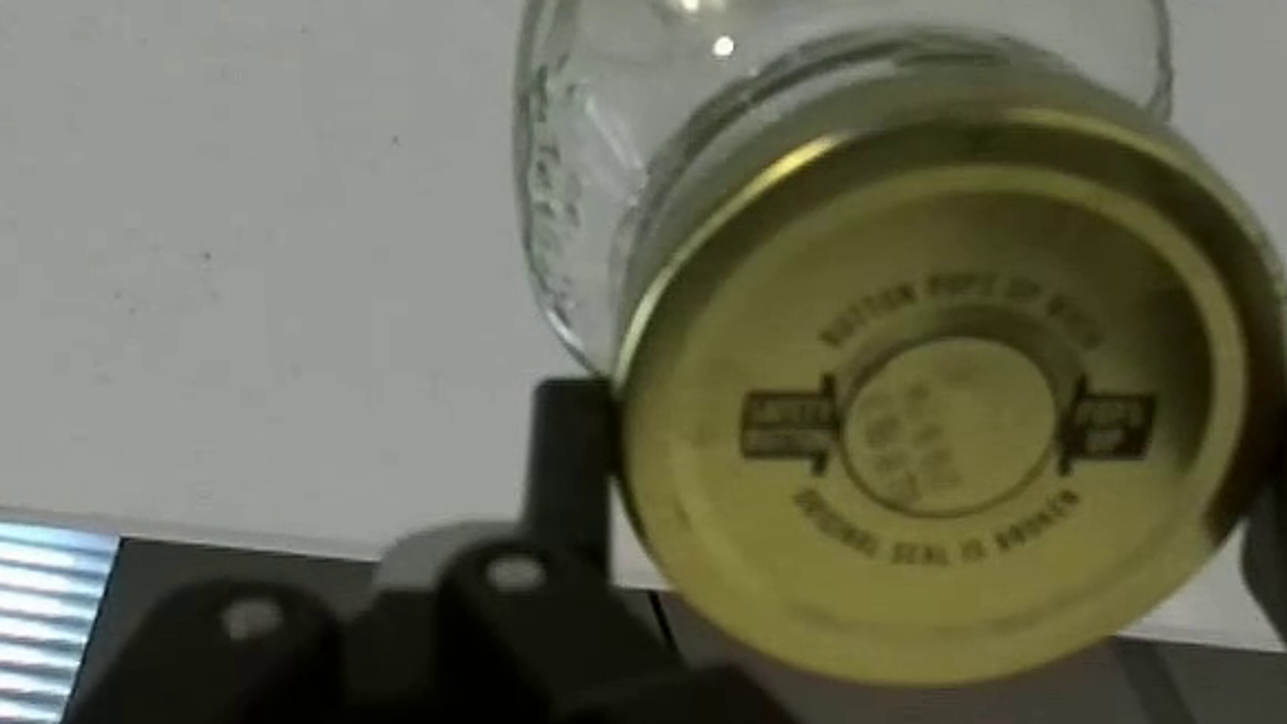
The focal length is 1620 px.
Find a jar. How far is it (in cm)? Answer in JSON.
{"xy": [907, 273], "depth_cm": 15.5}
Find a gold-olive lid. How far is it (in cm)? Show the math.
Location: (955, 366)
Edge pixels: (947, 75), (964, 679)
Span in the image = √((964 - 947)² + (679 - 75)²) = 604 px
Actual span ≈ 6.2 cm
Distance = focal length · actual span / span in the image = 1620 · 6.2 / 604 = 16.6 cm
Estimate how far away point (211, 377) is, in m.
0.373
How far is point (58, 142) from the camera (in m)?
0.340
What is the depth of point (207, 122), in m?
0.340
